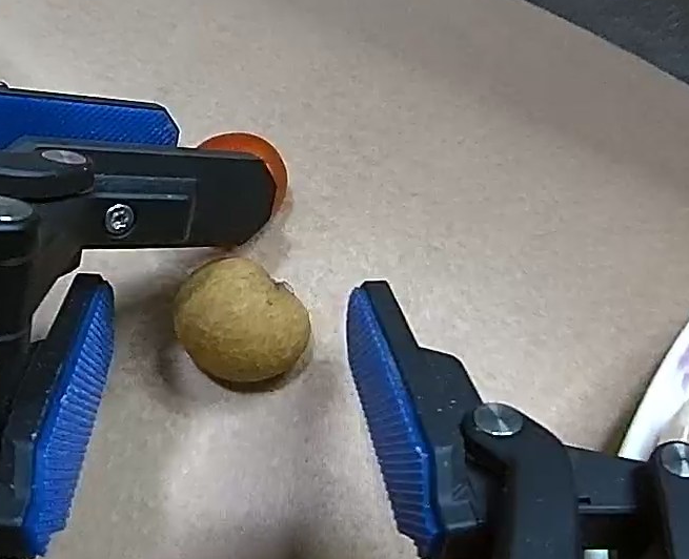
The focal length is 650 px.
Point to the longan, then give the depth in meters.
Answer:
(242, 333), 0.125 meters

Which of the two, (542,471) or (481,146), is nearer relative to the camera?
(542,471)

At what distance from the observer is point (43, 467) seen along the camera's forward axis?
0.073 meters

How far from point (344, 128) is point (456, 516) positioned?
117 mm

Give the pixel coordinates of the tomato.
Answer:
[258,160]

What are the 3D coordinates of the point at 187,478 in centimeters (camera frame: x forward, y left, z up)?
(12.8, 3.0, -4.2)

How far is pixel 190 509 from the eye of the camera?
125 millimetres

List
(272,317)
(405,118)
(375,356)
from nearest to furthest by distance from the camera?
(375,356), (272,317), (405,118)

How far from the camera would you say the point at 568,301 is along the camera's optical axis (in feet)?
0.495

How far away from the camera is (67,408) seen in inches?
3.40

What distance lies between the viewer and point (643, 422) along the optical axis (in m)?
0.108

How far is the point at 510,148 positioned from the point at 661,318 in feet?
0.201

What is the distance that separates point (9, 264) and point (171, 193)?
4.5 centimetres

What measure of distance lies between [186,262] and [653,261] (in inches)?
4.65

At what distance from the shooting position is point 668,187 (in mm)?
167

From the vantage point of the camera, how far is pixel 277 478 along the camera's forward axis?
0.425 feet

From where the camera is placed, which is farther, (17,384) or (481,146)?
(481,146)

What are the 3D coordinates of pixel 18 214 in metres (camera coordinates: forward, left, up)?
(0.064, 0.035, 0.006)

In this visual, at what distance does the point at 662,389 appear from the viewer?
0.110 metres
